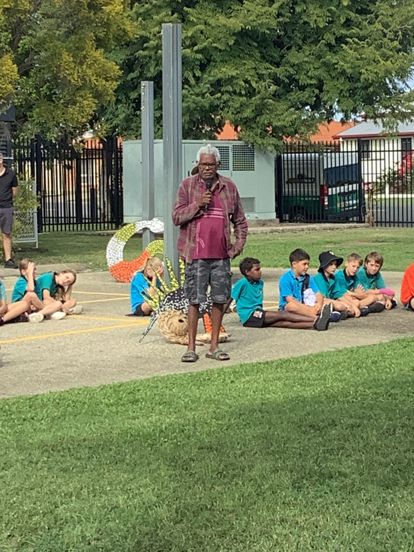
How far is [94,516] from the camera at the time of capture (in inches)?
181

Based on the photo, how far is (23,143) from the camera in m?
28.2

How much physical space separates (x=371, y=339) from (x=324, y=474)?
4833 mm

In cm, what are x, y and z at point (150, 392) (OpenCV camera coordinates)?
(-40, 82, 727)

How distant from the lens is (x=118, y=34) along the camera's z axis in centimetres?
2100

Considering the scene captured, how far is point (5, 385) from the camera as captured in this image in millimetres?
7770

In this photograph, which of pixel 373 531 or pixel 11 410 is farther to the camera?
pixel 11 410

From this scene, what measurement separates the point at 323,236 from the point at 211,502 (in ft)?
71.6

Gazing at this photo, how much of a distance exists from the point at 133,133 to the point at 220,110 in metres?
2.76

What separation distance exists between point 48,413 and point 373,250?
49.7 ft

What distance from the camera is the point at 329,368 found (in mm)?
8164

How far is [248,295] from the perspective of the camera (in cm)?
1069

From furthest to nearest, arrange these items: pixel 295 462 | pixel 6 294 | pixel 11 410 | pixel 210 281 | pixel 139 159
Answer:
pixel 139 159 > pixel 6 294 > pixel 210 281 > pixel 11 410 > pixel 295 462

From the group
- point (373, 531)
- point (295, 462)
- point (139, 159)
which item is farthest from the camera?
point (139, 159)

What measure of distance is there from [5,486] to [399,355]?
4.53 m

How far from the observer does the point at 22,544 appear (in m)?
4.29

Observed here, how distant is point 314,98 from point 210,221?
76.9 ft

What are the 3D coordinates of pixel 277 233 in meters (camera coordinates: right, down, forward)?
(1.92, -1.15, 27.94)

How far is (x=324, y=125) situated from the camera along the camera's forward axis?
1310 inches

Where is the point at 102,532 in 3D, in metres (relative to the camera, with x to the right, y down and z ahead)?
(-0.44, 1.09, 4.39)

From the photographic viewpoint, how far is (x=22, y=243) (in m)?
22.1

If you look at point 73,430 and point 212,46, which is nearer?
point 73,430

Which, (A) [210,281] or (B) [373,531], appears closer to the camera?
(B) [373,531]
